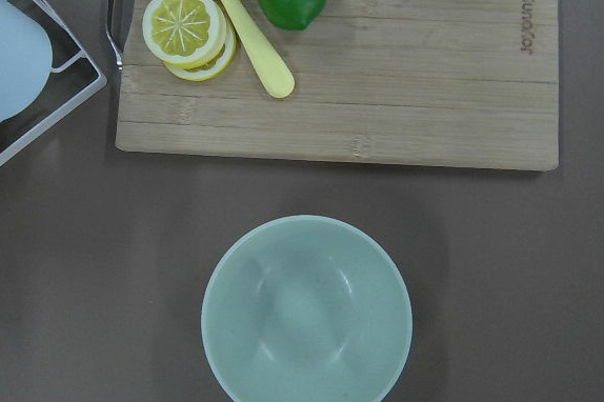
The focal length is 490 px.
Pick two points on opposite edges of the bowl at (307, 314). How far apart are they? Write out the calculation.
True span ≈ 13.7 cm
Edge pixels: (201, 323), (411, 323)
Span in pixels = 411 − 201 = 210 px
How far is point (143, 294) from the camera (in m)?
0.379
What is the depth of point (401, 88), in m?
0.375
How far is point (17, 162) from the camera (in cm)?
39.3
